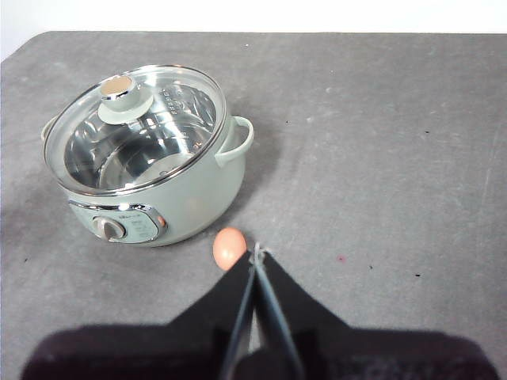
Q1. Should the end effector go left or right so it's aligned with the egg?
A1. left

Q2. What's the along-axis gap between the gripper tips and the egg?
A2. 27.3 centimetres

